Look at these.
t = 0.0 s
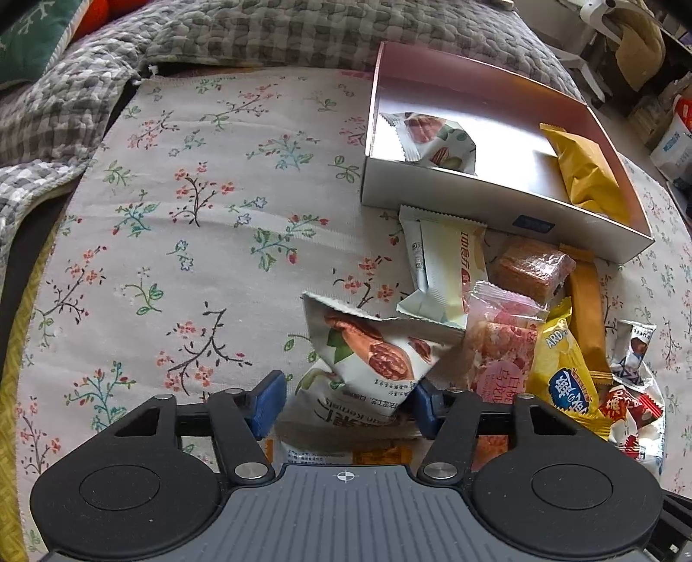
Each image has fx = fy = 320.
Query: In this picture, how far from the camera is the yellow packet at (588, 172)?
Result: 8.0 in
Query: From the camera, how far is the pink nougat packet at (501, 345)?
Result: 5.6 in
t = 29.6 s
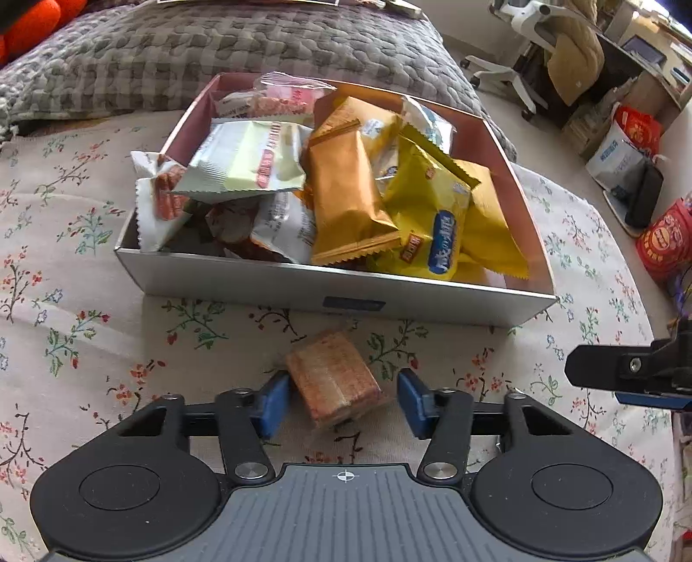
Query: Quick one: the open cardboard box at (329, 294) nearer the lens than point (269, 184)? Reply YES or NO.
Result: NO
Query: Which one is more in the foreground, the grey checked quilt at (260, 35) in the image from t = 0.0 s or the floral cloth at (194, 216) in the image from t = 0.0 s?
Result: The floral cloth
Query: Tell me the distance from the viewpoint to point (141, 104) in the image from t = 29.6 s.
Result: 9.0 in
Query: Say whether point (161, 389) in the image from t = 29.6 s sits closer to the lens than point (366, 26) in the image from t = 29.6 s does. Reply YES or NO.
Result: YES
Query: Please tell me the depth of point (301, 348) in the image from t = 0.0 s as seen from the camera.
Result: 6.9 in
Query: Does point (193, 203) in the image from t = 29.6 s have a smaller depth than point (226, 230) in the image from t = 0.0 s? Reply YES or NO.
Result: YES
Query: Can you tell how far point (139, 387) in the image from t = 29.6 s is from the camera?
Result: 5.6 in
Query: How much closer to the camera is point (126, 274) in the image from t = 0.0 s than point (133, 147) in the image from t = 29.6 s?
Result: 1.2 in
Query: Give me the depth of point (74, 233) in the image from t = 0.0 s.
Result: 7.2 in
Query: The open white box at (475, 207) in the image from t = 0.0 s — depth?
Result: 7.8 in
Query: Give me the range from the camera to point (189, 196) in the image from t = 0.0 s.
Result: 8.1 in
